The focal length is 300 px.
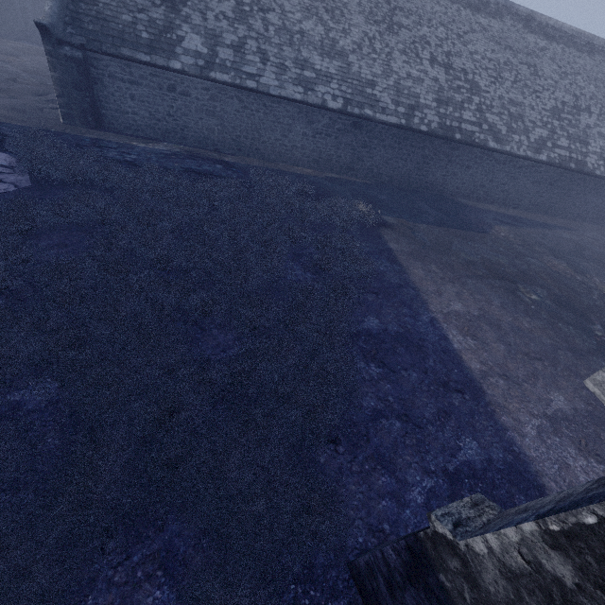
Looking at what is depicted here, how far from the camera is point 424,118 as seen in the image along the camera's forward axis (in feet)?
49.6

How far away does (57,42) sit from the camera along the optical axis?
1115 cm

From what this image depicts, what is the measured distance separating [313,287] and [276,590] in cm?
567

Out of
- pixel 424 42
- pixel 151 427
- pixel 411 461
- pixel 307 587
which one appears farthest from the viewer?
pixel 424 42

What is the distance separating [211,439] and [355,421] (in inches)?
102

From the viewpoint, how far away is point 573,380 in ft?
25.8

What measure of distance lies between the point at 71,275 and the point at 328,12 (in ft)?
53.5

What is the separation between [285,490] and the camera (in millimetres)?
4148

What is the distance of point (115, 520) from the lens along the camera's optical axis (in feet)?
12.0

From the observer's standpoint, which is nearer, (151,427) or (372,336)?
(151,427)

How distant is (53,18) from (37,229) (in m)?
9.50

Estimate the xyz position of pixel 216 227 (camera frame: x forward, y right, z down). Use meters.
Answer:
(9.20, -2.60, -2.28)

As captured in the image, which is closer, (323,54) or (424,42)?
(323,54)

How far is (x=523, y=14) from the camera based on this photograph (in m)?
17.6

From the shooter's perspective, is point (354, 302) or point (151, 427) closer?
point (151, 427)

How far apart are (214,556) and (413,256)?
10.2 meters

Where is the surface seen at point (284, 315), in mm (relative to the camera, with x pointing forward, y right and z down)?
(6812, -415, 287)

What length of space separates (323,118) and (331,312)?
11.3m

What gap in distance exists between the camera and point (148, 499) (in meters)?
3.67

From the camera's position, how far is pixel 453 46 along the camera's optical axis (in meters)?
16.1

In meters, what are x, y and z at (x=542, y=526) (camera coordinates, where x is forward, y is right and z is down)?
(1.78, 1.41, 1.32)

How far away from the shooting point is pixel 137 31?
11906 millimetres

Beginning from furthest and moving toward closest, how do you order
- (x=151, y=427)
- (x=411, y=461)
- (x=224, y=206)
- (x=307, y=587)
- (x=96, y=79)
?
1. (x=96, y=79)
2. (x=224, y=206)
3. (x=411, y=461)
4. (x=151, y=427)
5. (x=307, y=587)
